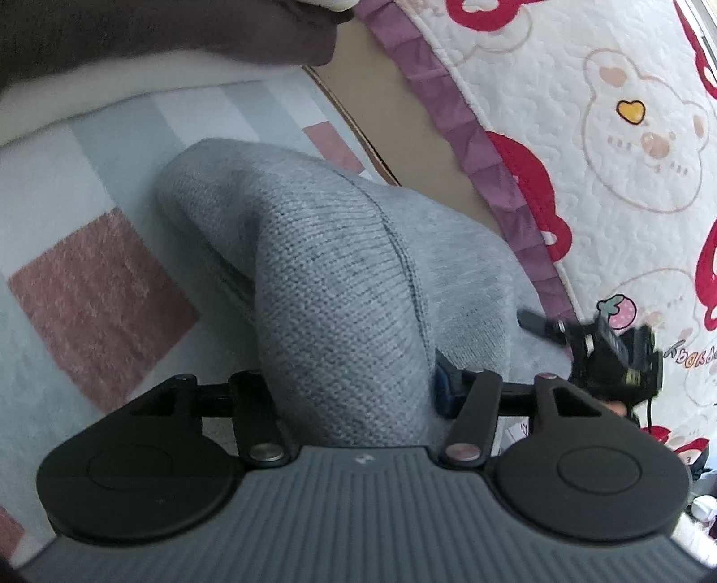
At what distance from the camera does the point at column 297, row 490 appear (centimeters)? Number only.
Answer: 5.3
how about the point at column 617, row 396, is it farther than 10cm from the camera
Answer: Yes
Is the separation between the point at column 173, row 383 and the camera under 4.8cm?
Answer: No
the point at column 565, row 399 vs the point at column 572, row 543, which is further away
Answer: point at column 565, row 399
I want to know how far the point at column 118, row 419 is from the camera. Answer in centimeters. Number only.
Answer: 6.4
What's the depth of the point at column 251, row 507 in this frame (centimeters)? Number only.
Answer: 4.8
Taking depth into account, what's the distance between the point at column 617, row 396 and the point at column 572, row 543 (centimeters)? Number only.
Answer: 31.3
